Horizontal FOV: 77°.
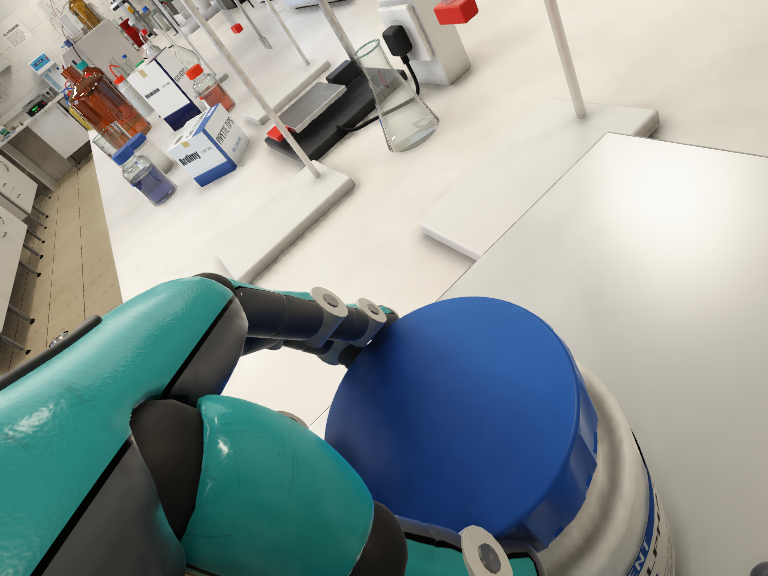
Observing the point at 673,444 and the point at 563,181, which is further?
the point at 563,181

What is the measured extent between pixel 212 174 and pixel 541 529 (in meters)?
1.047

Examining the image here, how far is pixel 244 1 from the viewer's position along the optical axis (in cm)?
277.1

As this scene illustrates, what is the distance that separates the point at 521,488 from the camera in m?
0.086

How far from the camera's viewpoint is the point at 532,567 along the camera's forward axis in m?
0.084

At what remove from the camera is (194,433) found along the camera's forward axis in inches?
2.17

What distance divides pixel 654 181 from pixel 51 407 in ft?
0.948

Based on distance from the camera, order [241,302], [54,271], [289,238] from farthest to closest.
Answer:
1. [54,271]
2. [289,238]
3. [241,302]

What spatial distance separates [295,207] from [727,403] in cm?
61.4

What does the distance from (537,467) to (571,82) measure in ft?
1.581

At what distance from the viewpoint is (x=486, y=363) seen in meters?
0.107

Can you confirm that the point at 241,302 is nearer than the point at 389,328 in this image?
Yes

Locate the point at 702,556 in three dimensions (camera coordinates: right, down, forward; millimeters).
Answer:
(103, 87, 155)

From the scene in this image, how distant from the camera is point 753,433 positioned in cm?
16.9

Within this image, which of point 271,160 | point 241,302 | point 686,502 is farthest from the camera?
point 271,160

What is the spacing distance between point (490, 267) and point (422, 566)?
22.8 cm

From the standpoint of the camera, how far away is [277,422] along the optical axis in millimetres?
60

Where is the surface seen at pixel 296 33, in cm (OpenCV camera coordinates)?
(-28.2, -82.0, 154.7)

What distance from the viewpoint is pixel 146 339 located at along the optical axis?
6.3cm

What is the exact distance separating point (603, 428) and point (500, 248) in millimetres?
185

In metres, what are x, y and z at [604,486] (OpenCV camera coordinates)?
(0.049, 0.044, 0.106)

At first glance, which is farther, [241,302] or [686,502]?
[686,502]

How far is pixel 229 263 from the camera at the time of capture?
704 mm
